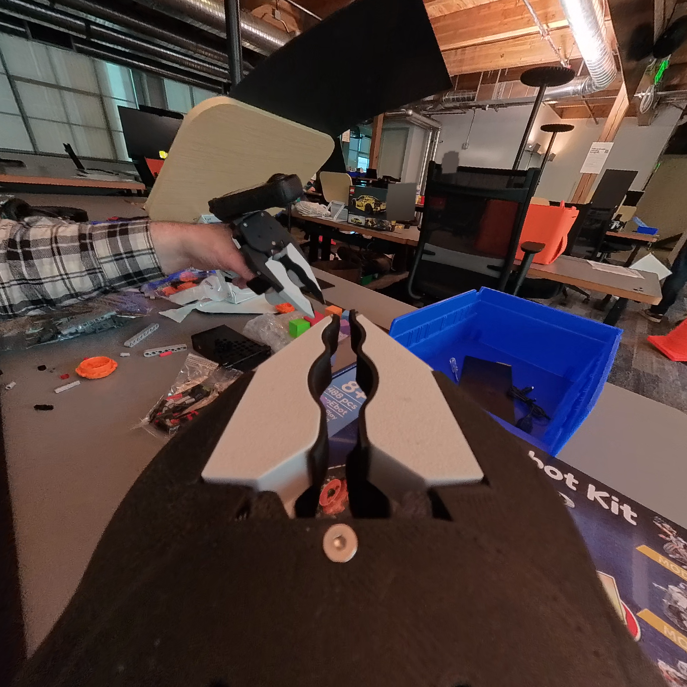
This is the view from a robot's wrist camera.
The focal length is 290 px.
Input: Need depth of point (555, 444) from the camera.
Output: approx. 0.269 m
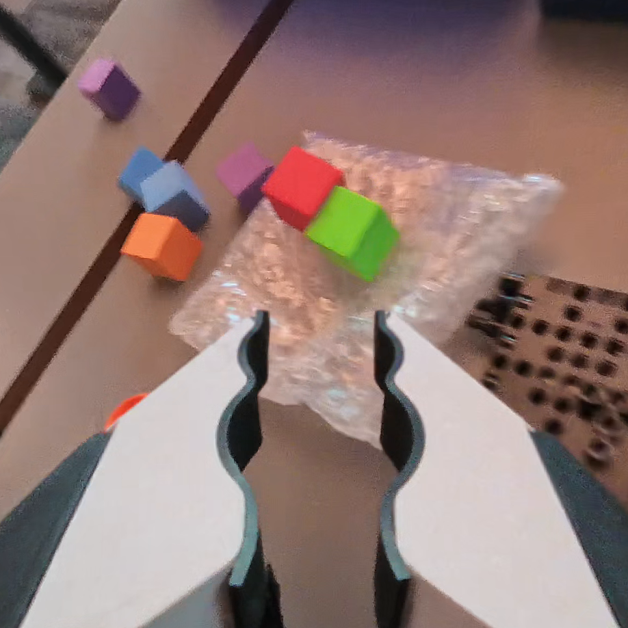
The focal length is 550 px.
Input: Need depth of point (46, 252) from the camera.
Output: approx. 0.378 m
